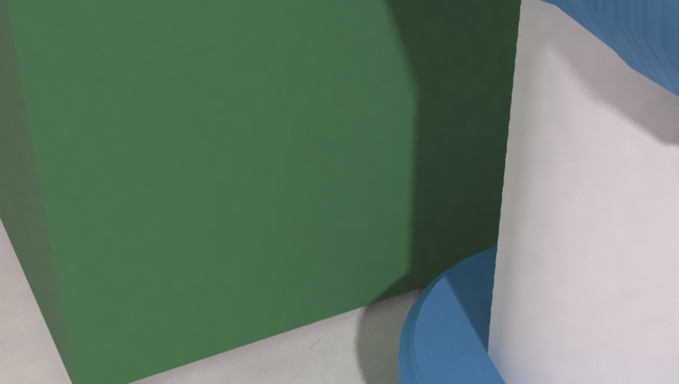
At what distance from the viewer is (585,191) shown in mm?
240

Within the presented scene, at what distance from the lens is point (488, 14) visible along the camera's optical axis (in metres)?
0.327

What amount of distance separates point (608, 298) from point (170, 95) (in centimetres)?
12.3

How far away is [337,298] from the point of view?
1.173 feet

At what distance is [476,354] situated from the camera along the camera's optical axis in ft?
0.980

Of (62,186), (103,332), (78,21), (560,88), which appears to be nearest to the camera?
(560,88)

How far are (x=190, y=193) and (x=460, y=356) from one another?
0.285 feet

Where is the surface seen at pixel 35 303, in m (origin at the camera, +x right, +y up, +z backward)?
(-0.102, -0.037, -0.371)

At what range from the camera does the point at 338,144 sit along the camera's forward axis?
12.82 inches

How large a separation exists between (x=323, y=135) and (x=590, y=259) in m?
0.100

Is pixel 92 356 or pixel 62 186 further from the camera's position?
pixel 92 356

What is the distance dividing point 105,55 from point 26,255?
109 mm

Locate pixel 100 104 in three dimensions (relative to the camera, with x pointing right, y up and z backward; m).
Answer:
(-0.061, 0.022, -0.283)

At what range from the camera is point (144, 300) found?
322 millimetres

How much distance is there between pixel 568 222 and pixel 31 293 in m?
0.203

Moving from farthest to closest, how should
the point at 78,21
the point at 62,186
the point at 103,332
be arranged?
the point at 103,332
the point at 62,186
the point at 78,21

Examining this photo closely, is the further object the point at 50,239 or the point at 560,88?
the point at 50,239

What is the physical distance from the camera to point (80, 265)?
30.5 centimetres

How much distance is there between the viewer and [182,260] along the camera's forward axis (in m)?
0.321

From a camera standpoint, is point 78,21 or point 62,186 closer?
point 78,21

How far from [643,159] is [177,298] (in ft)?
0.500

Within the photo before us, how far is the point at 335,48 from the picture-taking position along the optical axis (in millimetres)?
308

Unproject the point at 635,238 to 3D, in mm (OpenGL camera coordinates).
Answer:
(64, -10, -241)
